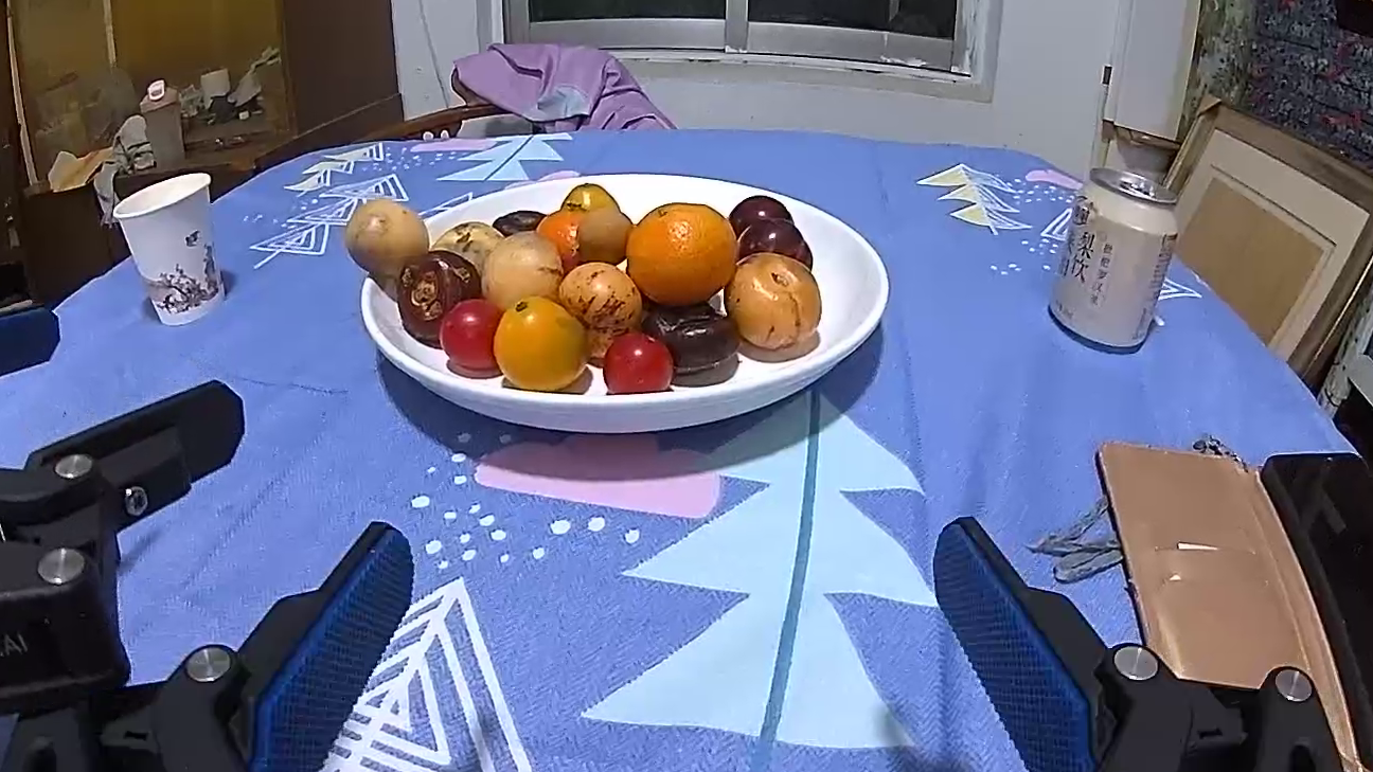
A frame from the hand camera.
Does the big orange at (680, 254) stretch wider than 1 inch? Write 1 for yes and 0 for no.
1

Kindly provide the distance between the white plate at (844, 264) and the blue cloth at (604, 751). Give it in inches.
10.5

